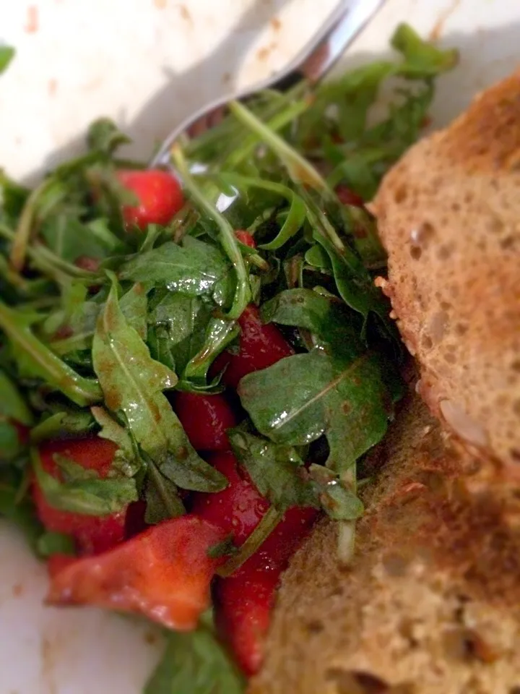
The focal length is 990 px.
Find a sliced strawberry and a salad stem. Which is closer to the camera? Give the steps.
Sliced strawberry: at (148, 575), depth ≈ 17.8 cm
Salad stem: at (281, 150), depth ≈ 22.7 cm
Depths: 17.8 < 22.7
Closer: sliced strawberry
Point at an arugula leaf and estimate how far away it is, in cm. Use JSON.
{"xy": [146, 400], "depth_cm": 19.3}
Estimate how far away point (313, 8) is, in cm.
23.9
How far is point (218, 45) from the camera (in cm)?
24.1
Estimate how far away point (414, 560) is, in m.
0.176
